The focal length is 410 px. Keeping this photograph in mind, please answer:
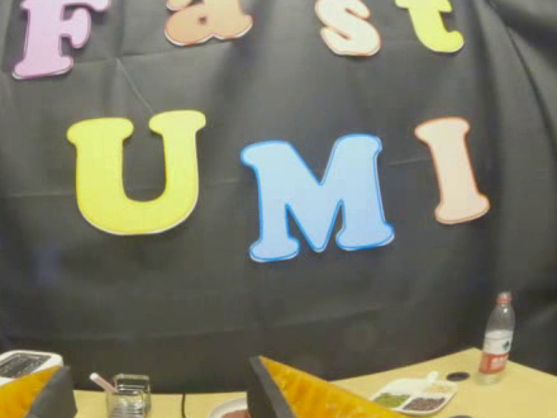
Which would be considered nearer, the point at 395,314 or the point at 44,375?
the point at 44,375

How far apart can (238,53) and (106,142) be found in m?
0.451

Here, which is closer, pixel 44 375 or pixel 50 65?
pixel 44 375

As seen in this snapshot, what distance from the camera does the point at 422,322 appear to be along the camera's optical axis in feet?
3.333

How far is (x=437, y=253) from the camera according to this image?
1039mm

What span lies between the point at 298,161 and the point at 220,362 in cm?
59.2

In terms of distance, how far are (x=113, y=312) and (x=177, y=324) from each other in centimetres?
16.0

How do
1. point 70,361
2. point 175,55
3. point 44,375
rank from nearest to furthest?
point 44,375 < point 70,361 < point 175,55

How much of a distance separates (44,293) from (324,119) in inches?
34.37

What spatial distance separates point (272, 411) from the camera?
126 mm

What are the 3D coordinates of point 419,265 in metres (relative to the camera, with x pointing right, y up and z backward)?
(0.382, -0.172, -1.029)

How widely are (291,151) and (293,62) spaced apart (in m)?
0.290

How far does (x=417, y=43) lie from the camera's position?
3.669 ft

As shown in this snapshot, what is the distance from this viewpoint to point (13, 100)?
2.943ft

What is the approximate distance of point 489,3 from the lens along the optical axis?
1.131 m

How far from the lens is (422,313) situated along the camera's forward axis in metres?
1.018

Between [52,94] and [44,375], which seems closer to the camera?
[44,375]

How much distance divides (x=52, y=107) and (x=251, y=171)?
567 millimetres

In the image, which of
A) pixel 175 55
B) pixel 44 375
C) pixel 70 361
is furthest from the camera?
pixel 175 55

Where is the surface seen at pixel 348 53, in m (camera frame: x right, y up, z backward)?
(0.223, 0.485, -1.071)

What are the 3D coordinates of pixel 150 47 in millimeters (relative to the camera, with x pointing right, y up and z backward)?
(-336, 506, -990)

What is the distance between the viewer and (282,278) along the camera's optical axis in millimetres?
973

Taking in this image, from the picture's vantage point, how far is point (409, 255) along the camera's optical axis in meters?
1.027
